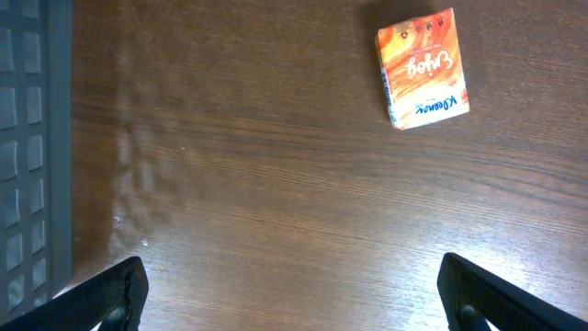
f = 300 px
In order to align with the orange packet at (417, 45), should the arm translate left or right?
right

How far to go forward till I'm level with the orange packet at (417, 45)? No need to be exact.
6 in

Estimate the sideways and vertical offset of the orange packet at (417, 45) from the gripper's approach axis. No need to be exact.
right: 3 in / up: 2 in

